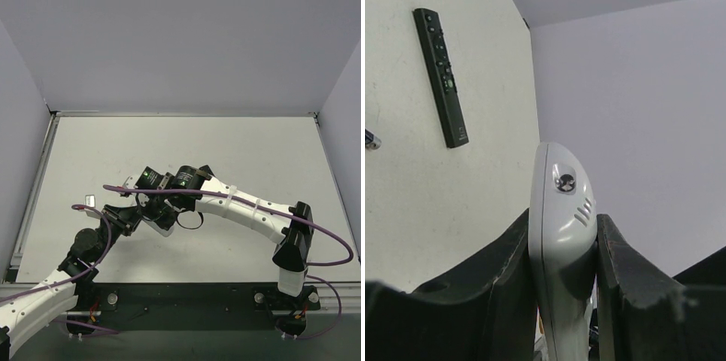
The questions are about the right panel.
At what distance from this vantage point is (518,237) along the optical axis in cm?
11.2

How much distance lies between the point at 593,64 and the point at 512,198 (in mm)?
461

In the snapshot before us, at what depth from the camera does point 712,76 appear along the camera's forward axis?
0.82 m

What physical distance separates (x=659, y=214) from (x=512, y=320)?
30.35 inches

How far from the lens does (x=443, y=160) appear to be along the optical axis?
414mm

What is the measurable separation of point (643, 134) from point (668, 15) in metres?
0.32

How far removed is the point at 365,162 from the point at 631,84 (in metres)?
0.71

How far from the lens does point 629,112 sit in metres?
0.86

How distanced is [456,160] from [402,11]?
0.17m

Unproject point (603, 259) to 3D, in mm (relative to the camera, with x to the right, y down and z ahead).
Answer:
(15, 20, 94)

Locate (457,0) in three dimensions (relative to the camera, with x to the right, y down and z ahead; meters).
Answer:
(-0.120, -0.248, 0.507)

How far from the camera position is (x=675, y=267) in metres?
0.78

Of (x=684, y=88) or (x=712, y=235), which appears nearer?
(x=712, y=235)

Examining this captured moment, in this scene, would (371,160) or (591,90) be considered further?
(591,90)

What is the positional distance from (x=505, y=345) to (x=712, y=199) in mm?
802

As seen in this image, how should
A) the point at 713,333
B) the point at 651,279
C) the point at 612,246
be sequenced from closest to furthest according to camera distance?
the point at 713,333
the point at 651,279
the point at 612,246

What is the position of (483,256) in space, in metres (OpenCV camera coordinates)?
(-0.016, 0.020, 0.096)

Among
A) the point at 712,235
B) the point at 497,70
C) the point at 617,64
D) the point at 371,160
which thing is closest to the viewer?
the point at 371,160

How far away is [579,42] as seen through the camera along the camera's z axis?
921 millimetres

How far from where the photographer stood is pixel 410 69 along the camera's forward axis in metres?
0.37

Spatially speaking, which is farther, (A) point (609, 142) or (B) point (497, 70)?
(A) point (609, 142)

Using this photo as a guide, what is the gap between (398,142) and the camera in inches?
13.35

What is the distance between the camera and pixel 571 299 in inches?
4.55
